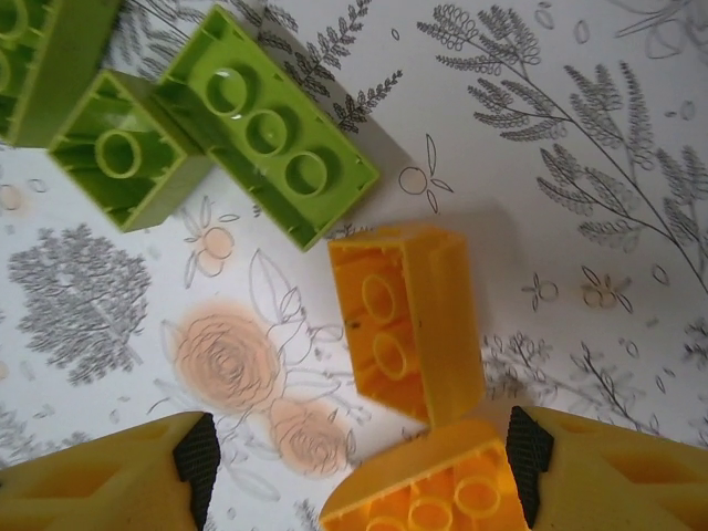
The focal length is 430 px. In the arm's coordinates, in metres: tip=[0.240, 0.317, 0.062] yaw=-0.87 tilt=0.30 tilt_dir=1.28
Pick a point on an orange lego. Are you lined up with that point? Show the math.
Orange lego: at (431, 354)
Where the gripper would land: (378, 373)
Error right in the picture ≈ 0.014 m
Error up in the picture ≈ 0.012 m
Picture right, in the arm's axes = (cos(yaw), sin(yaw)) = (cos(-0.87), sin(-0.87)) = (0.645, -0.764)
Picture up, in the arm's axes = (-sin(yaw), cos(yaw)) = (0.764, 0.645)
Move = error right × picture right + error up × picture up = 0.014 × (0.645, -0.764) + 0.012 × (0.764, 0.645) = (0.018, -0.003) m
Target = tip + move = (0.240, 0.317) + (0.018, -0.003) = (0.258, 0.314) m
Length of the move = √(0.018² + (-0.003)²) = 0.018 m
Lined up (within 0.02 m)? 0.018 < 0.02, so yes
